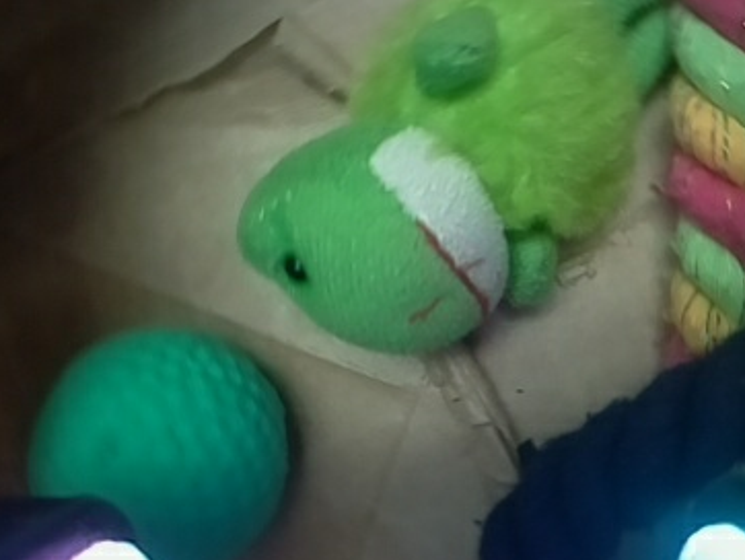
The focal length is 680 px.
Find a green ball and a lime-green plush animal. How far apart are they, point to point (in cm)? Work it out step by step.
Green ball: pixel (161, 425), depth ~ 9.7 cm
Lime-green plush animal: pixel (482, 153), depth ~ 8.8 cm
Offset across the image ~ 5.8 cm
Depth offset = 9.7 - 8.8 = 0.9 cm
Total distance = sqrt(offset across the image**2 + depth offset**2) = sqrt(5.8**2 + 0.9**2) = 5.9 cm
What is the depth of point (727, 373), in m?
0.089
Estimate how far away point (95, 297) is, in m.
0.131
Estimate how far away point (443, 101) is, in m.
0.088
